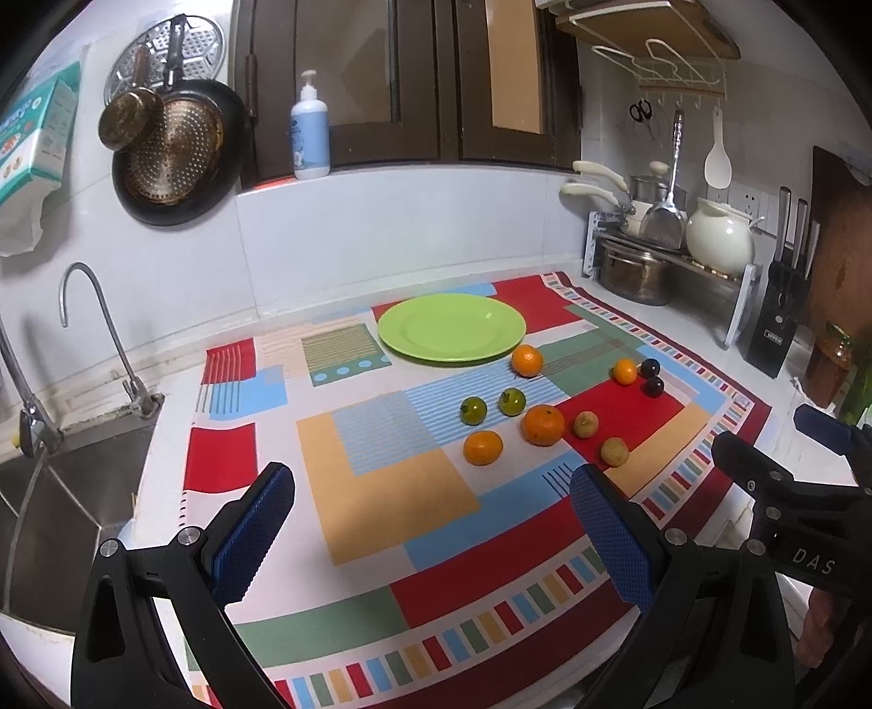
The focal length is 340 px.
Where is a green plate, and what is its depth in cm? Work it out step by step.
Position in the image: (415, 340)
Edge pixels: (377, 324), (526, 332)
Apparent size = √((526 − 377)² + (332 − 324)²) = 149 px
Real size ≈ 21.6 cm
Depth = focal length × real size / apparent size = 340 × 21.6 / 149 = 49.3 cm
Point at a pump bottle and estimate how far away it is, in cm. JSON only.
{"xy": [309, 130], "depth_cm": 37.8}
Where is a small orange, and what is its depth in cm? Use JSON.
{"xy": [625, 371], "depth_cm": 36.5}
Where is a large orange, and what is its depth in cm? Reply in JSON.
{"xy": [543, 425], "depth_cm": 29.2}
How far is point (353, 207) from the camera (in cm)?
47.0
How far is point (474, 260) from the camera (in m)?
0.615
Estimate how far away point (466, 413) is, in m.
0.324
